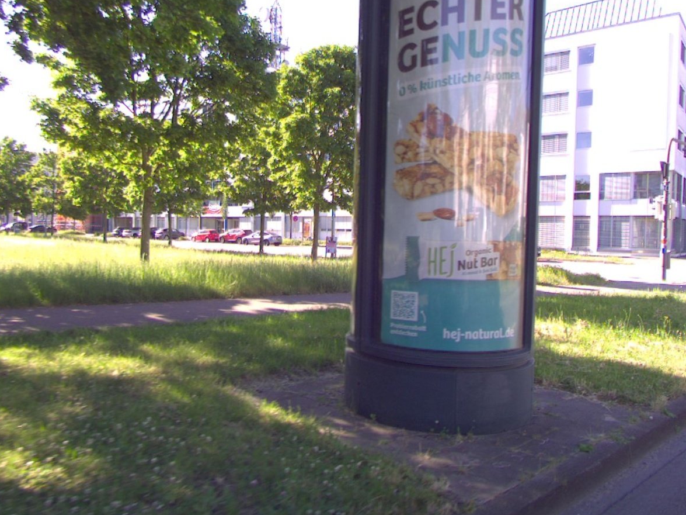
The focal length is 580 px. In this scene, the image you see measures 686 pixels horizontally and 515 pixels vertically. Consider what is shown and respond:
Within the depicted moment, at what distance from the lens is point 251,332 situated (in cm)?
673

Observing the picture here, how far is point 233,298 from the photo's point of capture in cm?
1061

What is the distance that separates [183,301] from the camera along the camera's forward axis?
9933 millimetres

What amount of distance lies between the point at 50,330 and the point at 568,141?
55.0 meters

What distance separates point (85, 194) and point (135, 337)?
39470mm

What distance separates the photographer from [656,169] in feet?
162

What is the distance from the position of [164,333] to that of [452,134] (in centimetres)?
418

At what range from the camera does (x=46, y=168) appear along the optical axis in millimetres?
48160

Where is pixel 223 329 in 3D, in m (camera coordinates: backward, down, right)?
(-6.92, 0.83, -1.44)

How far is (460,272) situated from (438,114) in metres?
1.09

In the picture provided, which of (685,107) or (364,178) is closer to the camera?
(364,178)

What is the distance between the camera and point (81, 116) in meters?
13.6

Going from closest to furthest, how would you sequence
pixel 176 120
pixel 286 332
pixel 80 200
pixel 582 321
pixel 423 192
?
pixel 423 192, pixel 286 332, pixel 582 321, pixel 176 120, pixel 80 200

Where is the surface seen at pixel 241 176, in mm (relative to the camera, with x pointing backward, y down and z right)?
(-31082, -4220, -5530)

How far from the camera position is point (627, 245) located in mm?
49865

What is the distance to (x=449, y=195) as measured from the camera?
4.19 metres

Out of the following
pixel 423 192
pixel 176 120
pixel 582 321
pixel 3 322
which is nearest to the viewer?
pixel 423 192

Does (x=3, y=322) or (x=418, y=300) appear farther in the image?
(x=3, y=322)

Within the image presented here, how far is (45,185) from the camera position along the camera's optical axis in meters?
48.1

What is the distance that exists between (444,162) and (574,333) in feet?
14.6

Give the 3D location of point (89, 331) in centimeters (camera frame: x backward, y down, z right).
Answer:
(-673, 85, -302)

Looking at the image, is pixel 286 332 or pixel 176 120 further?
pixel 176 120

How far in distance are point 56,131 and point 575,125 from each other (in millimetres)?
47013
